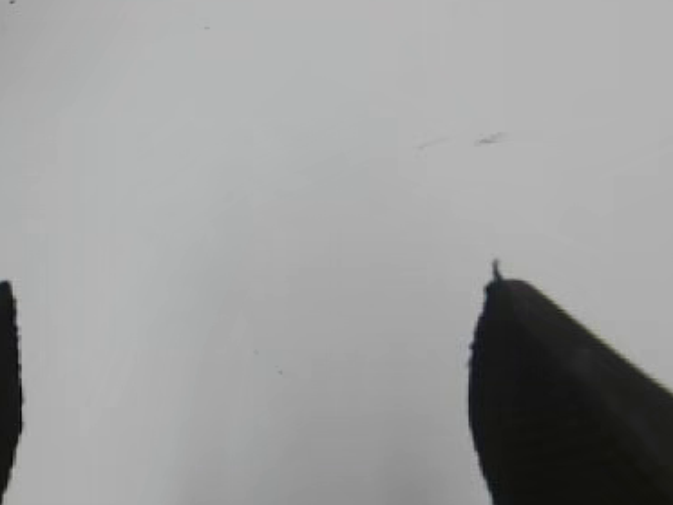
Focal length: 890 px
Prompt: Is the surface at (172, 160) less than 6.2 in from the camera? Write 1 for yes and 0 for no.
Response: 0

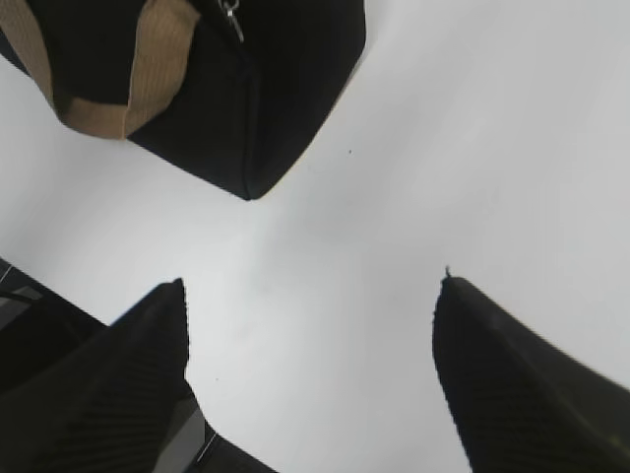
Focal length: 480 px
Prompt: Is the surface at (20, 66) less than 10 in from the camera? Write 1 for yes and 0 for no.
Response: 0

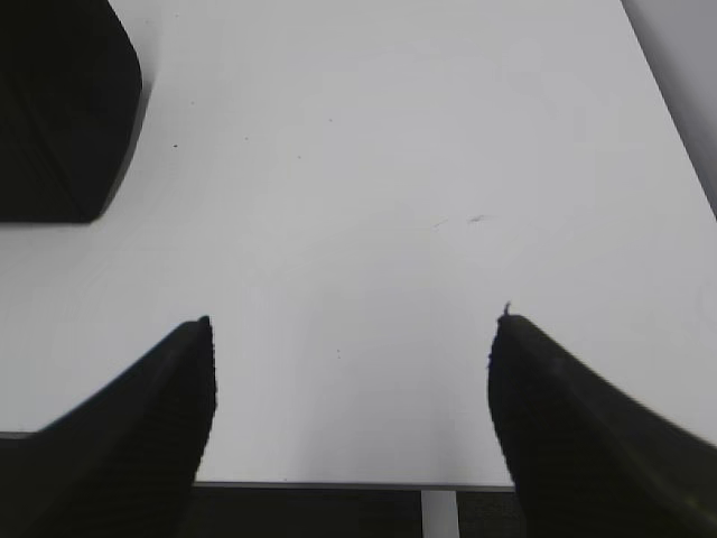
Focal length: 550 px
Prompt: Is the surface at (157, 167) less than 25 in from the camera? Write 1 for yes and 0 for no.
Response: 1

